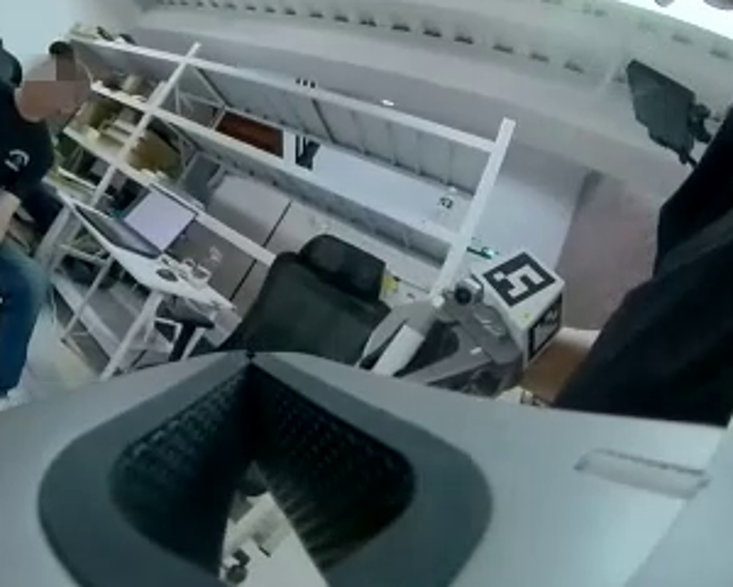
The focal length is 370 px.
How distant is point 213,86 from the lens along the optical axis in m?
2.18

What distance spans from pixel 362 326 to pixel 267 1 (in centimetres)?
279.9

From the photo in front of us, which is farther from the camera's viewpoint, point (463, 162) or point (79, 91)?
point (463, 162)

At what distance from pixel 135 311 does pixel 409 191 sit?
265.1 centimetres

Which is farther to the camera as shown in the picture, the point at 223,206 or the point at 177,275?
the point at 223,206

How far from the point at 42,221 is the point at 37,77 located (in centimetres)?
135.5

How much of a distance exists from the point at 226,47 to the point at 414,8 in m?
1.86

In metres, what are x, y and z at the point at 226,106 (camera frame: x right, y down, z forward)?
(-1.021, -1.406, 2.408)

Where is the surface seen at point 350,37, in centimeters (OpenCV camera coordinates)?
(-1.1, -189.0, 238.7)

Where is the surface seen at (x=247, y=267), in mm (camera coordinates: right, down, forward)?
(-1100, -214, 3406)

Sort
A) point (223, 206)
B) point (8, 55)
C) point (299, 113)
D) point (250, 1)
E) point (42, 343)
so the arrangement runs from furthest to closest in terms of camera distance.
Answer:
point (223, 206) → point (250, 1) → point (299, 113) → point (42, 343) → point (8, 55)

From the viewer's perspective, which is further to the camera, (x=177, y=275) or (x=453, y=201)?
(x=453, y=201)

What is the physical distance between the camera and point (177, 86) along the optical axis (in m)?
2.20

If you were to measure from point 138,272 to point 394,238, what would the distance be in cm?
134.8

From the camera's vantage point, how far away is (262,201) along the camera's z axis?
3547mm

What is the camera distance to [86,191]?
180.5 centimetres

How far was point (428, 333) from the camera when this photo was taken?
365 millimetres

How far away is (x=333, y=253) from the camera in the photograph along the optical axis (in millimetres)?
1496

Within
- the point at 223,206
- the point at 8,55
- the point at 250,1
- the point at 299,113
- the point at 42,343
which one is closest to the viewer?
the point at 8,55

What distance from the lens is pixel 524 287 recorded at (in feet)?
1.17

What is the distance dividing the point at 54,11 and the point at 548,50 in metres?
4.17

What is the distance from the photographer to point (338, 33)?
7.918 feet

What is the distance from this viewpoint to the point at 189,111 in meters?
2.54
